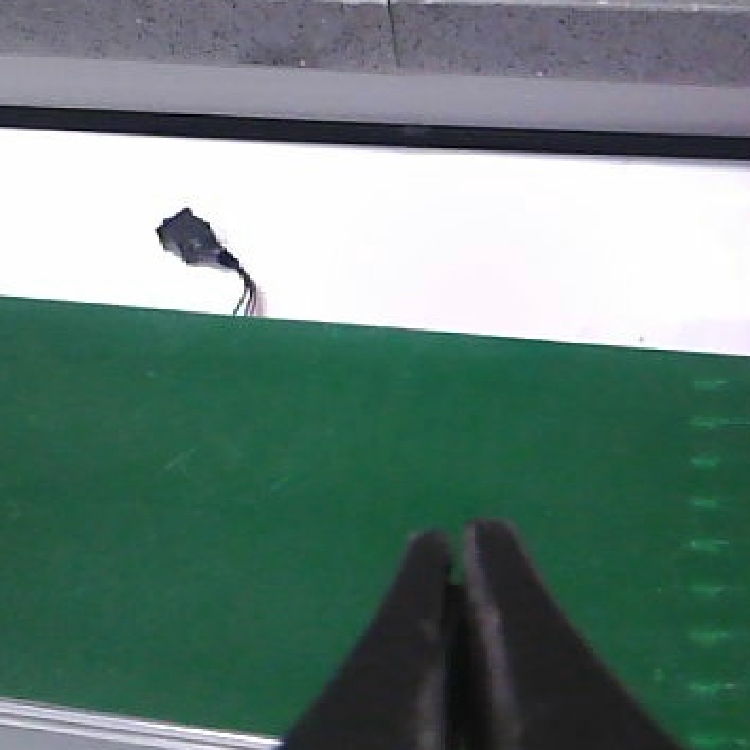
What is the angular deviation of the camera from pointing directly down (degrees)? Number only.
37
